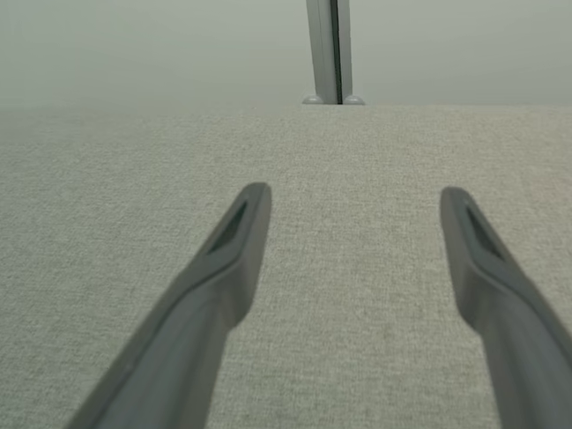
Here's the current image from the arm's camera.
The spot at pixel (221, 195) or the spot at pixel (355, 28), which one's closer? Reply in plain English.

From the camera's viewpoint, the closer of the spot at pixel (355, 28) and the spot at pixel (221, 195) is the spot at pixel (221, 195).

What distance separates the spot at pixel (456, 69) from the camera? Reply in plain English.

The camera depth at the spot at pixel (456, 69) is 63.3cm.

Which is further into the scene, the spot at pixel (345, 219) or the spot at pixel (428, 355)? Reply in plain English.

When the spot at pixel (345, 219) and the spot at pixel (428, 355) are compared by camera distance, the farther is the spot at pixel (345, 219).

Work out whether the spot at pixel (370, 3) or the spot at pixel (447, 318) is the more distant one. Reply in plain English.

For the spot at pixel (370, 3) versus the spot at pixel (447, 318), the deeper object is the spot at pixel (370, 3).

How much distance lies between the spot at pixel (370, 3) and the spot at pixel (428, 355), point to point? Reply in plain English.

distance from the spot at pixel (370, 3) to the spot at pixel (428, 355) is roughly 56.6cm

